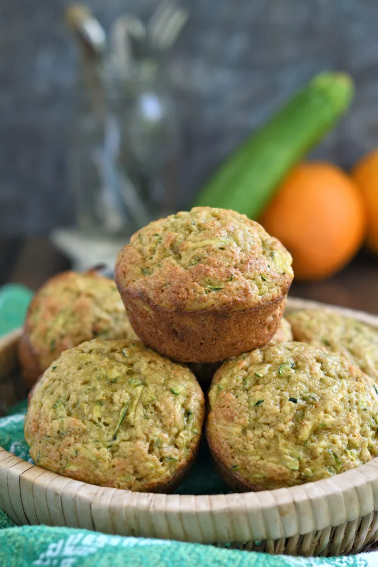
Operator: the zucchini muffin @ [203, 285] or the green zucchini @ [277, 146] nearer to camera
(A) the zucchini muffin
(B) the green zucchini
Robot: (A)
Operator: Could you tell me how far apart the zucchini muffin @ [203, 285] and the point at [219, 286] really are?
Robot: 0.7 cm.
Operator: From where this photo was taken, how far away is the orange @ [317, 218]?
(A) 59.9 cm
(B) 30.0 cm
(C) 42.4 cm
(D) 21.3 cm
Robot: (A)
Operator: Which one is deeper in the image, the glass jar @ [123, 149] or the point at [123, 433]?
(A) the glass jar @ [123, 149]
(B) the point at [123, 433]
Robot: (A)
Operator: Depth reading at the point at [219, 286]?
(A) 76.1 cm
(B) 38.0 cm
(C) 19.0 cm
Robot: (B)
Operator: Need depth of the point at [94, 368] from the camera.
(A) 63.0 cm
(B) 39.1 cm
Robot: (B)
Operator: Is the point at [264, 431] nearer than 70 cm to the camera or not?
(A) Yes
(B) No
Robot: (A)
